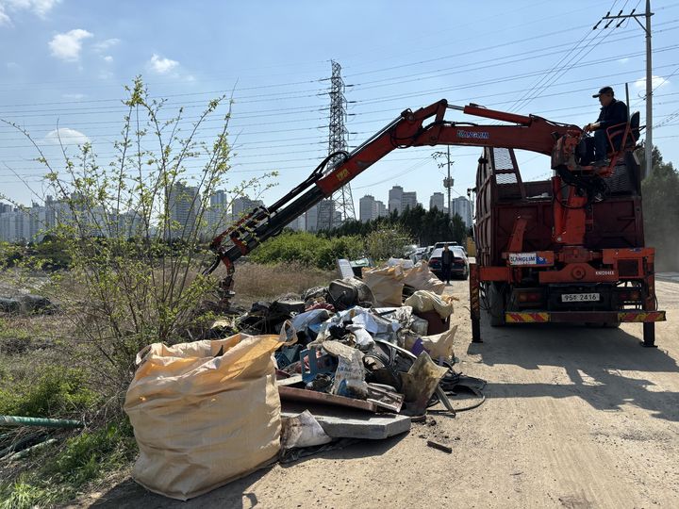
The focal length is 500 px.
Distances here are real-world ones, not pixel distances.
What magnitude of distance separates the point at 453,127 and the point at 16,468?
22.7 ft

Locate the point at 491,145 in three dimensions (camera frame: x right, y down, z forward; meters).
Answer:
(2.39, -1.71, 7.86)

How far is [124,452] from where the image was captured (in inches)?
156

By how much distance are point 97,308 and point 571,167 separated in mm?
6088

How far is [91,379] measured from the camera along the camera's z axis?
4973 mm

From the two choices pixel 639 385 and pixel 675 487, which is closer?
pixel 675 487

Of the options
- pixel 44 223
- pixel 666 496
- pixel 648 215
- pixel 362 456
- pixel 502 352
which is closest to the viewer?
pixel 666 496

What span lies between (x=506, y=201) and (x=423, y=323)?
2732mm

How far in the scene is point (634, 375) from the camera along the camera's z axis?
19.8 feet

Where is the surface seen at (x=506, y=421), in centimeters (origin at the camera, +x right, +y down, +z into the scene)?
(152, 152, 457)

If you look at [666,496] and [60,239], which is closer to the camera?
[666,496]

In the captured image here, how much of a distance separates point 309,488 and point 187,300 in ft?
8.11

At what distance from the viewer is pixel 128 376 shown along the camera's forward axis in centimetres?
484

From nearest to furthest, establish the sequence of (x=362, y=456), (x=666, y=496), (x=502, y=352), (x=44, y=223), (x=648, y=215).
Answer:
(x=666, y=496) → (x=362, y=456) → (x=44, y=223) → (x=502, y=352) → (x=648, y=215)

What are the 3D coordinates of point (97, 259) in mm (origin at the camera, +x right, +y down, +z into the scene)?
(-2361, 51, 4898)

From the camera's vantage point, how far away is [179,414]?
3271mm

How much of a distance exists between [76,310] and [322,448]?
9.15 ft

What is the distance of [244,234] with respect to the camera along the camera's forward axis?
8.34 metres

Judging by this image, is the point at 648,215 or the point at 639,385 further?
the point at 648,215

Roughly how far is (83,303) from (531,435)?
4315 mm

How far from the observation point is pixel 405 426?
13.9 feet

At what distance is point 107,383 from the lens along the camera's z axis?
4867 millimetres

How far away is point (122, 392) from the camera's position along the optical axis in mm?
4684
